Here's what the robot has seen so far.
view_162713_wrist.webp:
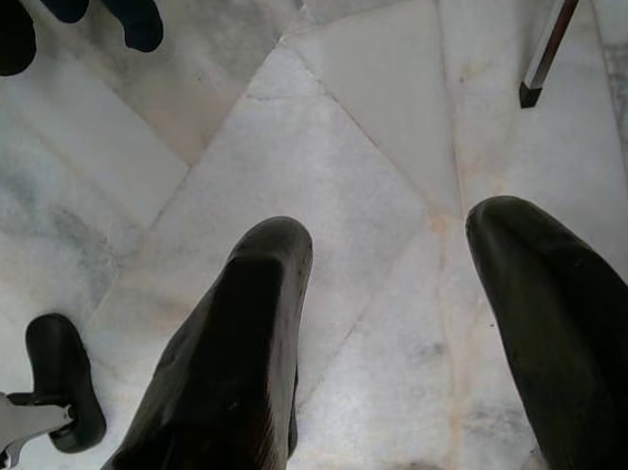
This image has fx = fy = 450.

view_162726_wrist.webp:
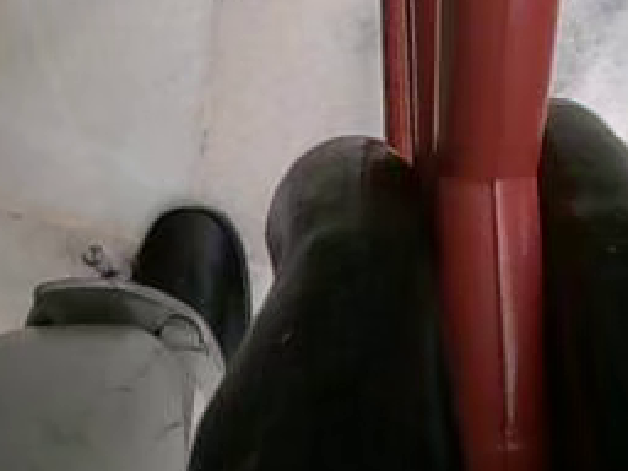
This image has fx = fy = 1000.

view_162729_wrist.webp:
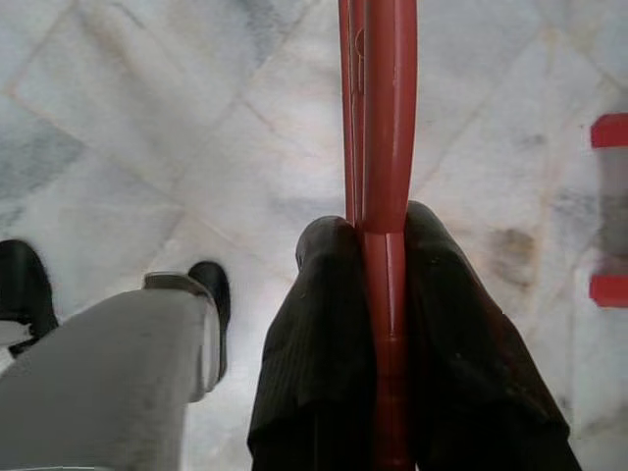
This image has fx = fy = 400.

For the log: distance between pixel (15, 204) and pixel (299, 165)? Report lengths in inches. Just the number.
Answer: 16.6
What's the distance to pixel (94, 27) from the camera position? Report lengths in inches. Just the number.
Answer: 22.9
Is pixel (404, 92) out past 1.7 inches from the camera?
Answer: Yes
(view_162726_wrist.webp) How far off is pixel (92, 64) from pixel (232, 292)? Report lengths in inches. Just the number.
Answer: 6.5
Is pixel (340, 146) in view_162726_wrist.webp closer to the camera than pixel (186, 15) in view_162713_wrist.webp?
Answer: Yes
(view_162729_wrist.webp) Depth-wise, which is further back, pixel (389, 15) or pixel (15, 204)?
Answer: pixel (15, 204)
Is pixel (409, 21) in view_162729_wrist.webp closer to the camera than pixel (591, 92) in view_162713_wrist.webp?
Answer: Yes
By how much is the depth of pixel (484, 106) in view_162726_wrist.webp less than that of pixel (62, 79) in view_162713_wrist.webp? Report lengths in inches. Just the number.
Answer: 21.9
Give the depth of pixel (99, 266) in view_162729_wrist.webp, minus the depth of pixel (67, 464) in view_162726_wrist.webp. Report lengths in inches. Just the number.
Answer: 16.9
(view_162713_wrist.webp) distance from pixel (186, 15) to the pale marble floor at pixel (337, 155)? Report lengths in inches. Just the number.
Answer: 11.4
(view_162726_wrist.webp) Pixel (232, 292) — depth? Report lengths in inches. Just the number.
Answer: 23.8
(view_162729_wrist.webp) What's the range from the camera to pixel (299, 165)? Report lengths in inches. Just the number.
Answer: 24.9
